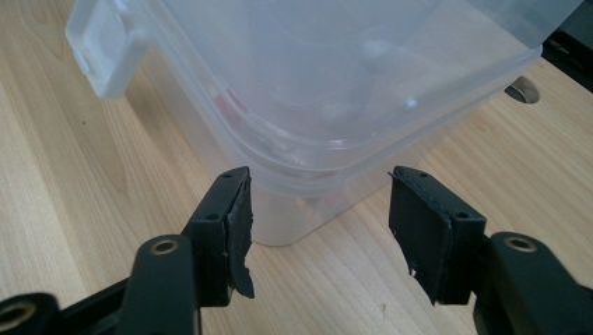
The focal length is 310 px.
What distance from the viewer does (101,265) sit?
0.178m

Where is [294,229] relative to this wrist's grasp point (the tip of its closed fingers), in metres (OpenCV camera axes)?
(-0.010, 0.031, 0.074)

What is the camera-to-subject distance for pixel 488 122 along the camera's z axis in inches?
11.71

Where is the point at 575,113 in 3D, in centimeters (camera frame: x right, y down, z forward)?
(30.3, -5.9, 32.7)

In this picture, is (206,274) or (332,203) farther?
(332,203)

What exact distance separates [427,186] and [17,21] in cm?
35.6

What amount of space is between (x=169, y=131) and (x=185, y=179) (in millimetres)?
44

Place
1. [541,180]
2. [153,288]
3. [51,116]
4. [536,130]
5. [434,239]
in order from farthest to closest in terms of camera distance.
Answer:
[536,130]
[541,180]
[51,116]
[434,239]
[153,288]

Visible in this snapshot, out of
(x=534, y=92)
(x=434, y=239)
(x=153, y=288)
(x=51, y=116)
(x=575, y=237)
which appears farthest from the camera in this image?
(x=534, y=92)

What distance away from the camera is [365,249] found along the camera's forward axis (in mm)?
209

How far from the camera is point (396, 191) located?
95 mm

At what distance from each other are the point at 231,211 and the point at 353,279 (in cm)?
14.6

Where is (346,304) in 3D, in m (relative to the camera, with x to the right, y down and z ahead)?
(0.031, 0.086, 0.189)

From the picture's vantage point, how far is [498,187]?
257mm

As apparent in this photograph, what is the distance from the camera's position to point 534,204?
25.4 cm

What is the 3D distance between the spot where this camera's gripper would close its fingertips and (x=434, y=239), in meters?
0.046

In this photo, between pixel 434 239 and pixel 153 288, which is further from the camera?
pixel 434 239

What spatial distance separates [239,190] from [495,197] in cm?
24.6

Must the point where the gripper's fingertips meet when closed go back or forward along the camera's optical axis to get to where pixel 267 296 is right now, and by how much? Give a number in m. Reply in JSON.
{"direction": "forward", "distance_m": 0.072}

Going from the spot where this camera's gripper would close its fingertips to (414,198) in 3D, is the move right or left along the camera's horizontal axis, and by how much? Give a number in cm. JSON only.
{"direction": "right", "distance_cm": 2.4}

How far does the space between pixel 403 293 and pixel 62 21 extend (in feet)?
1.185

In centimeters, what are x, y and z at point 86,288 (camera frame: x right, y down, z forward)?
(-11.9, 6.9, 17.1)

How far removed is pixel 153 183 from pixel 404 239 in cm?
17.6

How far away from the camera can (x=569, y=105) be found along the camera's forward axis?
334 millimetres

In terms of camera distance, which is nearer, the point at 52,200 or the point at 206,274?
the point at 206,274

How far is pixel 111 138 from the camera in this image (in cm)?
22.1

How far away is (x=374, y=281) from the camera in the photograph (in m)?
0.199
